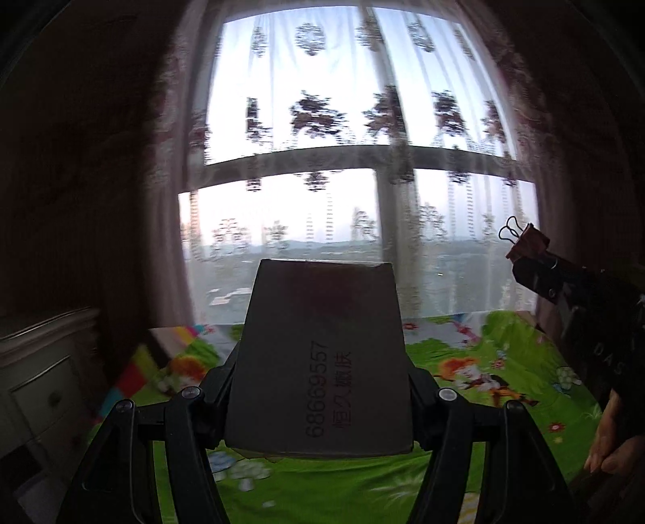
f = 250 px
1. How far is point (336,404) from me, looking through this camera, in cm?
7.9 cm
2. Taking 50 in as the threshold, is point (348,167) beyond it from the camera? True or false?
false
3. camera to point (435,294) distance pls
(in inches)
28.7 in
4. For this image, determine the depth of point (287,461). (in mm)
272 mm
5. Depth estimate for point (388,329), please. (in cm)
9.9 cm
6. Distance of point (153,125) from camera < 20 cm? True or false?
false
